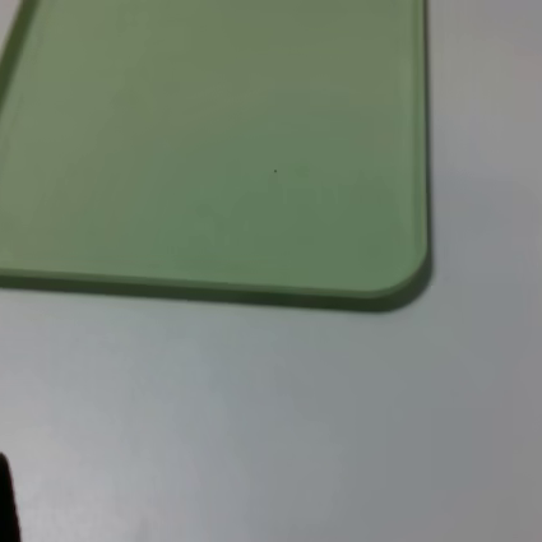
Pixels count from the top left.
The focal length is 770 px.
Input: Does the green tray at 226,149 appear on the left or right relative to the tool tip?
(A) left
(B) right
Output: A
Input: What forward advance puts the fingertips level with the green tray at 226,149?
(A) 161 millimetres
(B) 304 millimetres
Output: B
